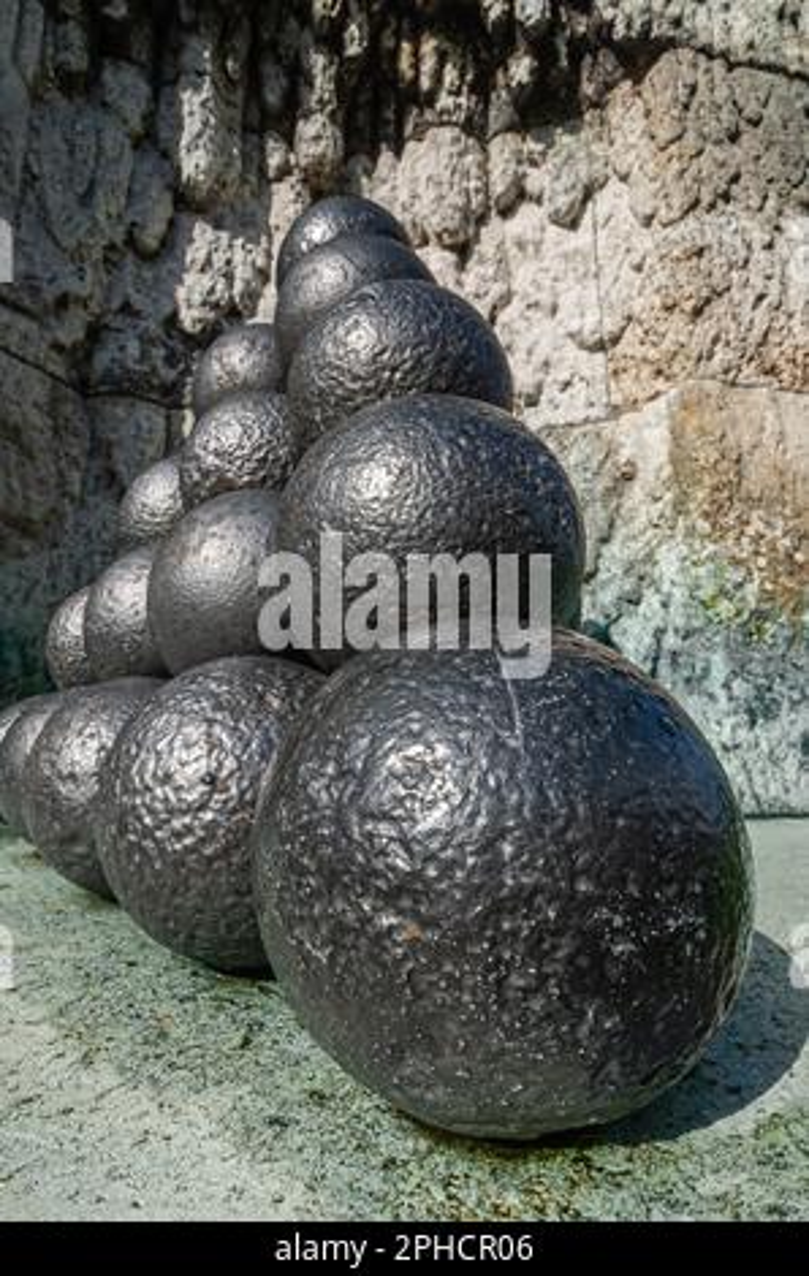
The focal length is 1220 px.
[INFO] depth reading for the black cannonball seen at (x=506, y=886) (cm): 46.1
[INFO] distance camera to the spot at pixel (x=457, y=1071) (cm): 46.3
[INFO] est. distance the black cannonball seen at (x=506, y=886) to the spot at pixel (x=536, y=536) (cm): 21.8
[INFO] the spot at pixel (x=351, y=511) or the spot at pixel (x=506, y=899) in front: spot at pixel (x=506, y=899)
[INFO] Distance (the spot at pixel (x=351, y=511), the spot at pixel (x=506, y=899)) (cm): 22.8
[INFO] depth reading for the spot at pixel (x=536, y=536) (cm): 62.0
